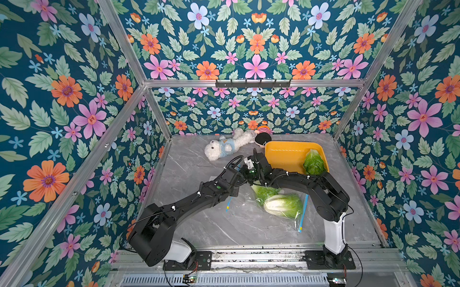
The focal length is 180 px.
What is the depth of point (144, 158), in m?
1.008
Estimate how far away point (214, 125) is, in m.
1.196
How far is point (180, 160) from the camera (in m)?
1.101
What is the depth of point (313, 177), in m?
0.582
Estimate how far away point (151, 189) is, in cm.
102.4
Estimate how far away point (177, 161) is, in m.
1.094
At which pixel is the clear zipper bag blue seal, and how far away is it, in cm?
(289, 205), 82.3 cm
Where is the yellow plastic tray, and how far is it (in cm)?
(288, 155), 110.8 cm
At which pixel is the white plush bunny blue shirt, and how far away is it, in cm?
(214, 150), 104.5 cm
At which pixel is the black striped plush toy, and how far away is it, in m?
(263, 135), 1.134 m
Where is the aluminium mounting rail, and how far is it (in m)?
(261, 256), 0.767 m
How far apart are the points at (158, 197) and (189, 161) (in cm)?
27.0
